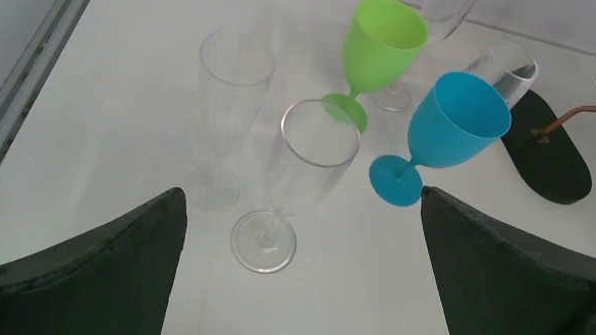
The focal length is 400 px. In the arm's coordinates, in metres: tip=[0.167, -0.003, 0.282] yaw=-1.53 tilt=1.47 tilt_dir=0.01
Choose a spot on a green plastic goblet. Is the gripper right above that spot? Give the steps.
Green plastic goblet: at (388, 33)
Where the gripper would land: (231, 327)
Error right in the image ≈ 0.138 m
Error up in the image ≈ 0.298 m
Image right, in the arm's axes = (cos(yaw), sin(yaw)) = (cos(-1.53), sin(-1.53)) = (0.041, -0.999)
Image up, in the arm's axes = (-sin(yaw), cos(yaw)) = (0.999, 0.041)
Move = error right * image right + error up * image up = 0.138 * (0.041, -0.999) + 0.298 * (0.999, 0.041) = (0.303, -0.126) m
Goal = tip + move = (0.167, -0.003) + (0.303, -0.126) = (0.470, -0.129) m
Distance to move = sqrt(0.303^2 + (-0.126)^2) = 0.328 m
Lined up (within 0.02 m)? 0.328 >= 0.02, so no
